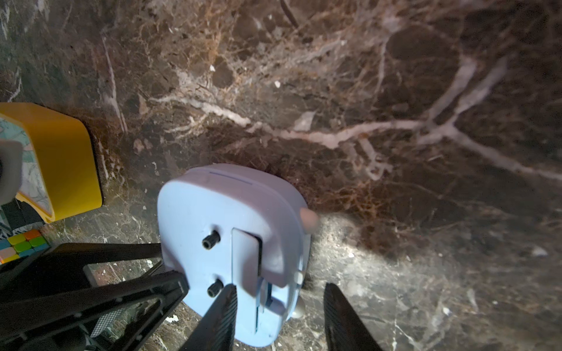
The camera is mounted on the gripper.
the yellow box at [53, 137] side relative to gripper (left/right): left
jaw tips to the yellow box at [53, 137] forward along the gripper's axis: 118 mm
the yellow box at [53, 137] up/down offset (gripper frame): 40 mm up
